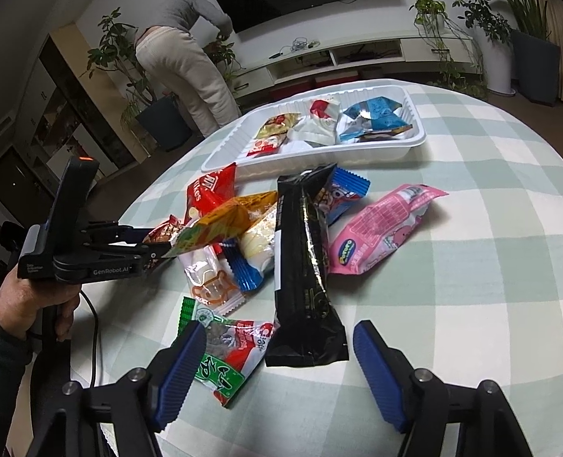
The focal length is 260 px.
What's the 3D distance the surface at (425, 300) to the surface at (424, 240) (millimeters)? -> ~51 mm.
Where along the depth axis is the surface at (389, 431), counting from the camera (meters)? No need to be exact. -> ~0.09 m.
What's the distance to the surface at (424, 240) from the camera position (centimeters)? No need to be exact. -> ~17 cm.
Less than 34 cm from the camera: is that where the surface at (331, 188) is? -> Yes.
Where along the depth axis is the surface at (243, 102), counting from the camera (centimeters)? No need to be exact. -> ~204 cm.
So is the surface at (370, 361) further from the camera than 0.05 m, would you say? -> Yes.
